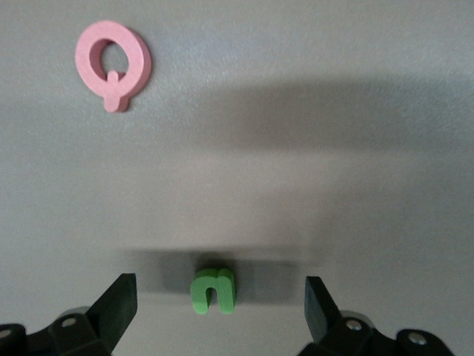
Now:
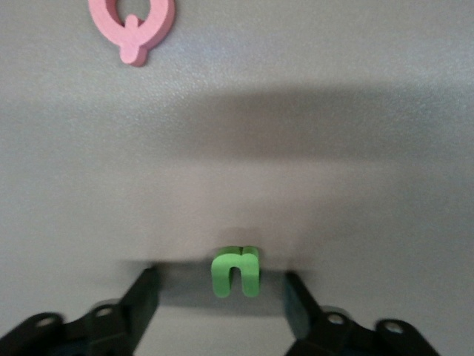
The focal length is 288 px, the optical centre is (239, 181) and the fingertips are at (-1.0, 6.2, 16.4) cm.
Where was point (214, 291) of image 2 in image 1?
[194, 307]
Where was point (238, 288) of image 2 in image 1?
[216, 306]
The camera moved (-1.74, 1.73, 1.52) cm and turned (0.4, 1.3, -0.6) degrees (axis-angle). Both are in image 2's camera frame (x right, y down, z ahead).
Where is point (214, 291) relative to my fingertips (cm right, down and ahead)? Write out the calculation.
Match in image 1: (194, 307)
Lens distortion: small
With the camera's turn undone = (194, 307) rotated by (-0.4, -1.3, 0.6) degrees = (186, 309)
Parallax in x = 186 - 214 = -28 px
Pixels from centre = 186 - 239 = -53 px
Depth = (focal length * move right - pixels from centre * move ahead) / parallax = (288 * (-1.74) - (-53) * 1.52) / (-28) = (-501.12 - (-80.56)) / (-28) = -420.56 / (-28) = 15.0 cm
Right of the camera = (x - centre x) * depth / focal length = (214 - 239) * 15.0 / 288 = -1.3 cm
Down from the camera = (y - centre y) * depth / focal length = (291 - 181) * 15.0 / 288 = 5.7 cm
Offset = (right, down, depth) - fingertips = (-1.3, 5.7, 15.0) - (-1.0, 6.2, 16.4) = (-0.3, -0.5, -1.4) cm
Between the fingers? yes
